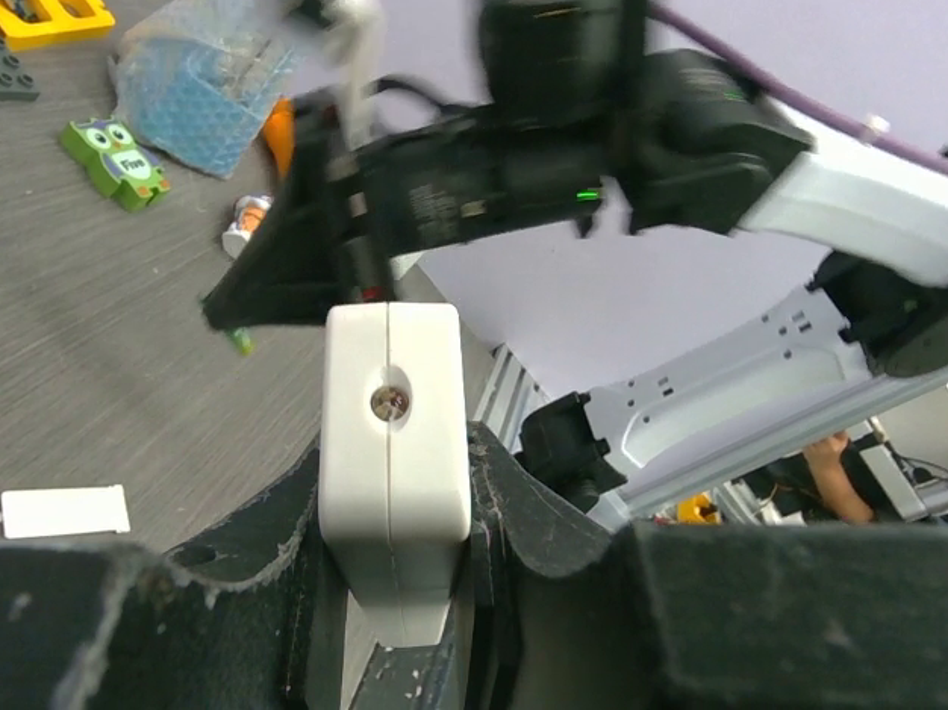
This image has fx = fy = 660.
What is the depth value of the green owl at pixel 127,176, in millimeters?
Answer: 468 mm
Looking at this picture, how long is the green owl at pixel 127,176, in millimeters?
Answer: 73 mm
